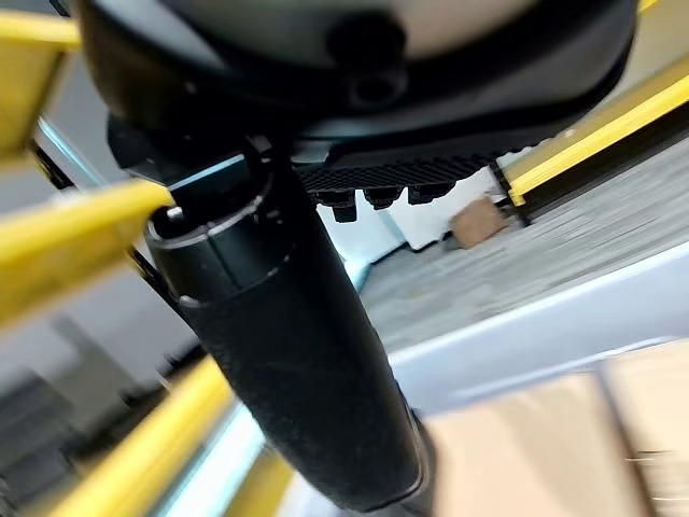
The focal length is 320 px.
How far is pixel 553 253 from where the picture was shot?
1256 millimetres

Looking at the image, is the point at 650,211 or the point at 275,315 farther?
the point at 650,211

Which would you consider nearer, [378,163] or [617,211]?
[378,163]

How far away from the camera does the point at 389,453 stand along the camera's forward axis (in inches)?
3.51

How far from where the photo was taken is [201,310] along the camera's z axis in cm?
6.2

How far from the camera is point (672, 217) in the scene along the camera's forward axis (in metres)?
0.97

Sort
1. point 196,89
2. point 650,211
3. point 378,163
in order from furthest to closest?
point 650,211 → point 378,163 → point 196,89

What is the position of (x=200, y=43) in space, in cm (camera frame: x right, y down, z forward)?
(-2.0, -3.1, 4.5)

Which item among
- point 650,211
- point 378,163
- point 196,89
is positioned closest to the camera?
point 196,89

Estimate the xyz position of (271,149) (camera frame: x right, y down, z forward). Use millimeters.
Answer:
(-14, -22, 62)

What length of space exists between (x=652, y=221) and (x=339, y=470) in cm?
135.1

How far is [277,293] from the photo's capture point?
6.3 centimetres

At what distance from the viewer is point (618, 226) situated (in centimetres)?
111.1

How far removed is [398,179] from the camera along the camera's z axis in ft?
0.27

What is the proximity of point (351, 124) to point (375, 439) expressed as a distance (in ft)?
0.25

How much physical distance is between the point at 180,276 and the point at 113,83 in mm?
32

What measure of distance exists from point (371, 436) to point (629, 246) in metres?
1.27

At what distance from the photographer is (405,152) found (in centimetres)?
6.5

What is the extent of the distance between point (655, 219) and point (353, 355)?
1357 millimetres

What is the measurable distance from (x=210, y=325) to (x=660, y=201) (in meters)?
1.47

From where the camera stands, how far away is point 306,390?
0.07m

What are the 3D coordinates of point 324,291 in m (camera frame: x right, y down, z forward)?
(-0.004, 0.005, 0.069)
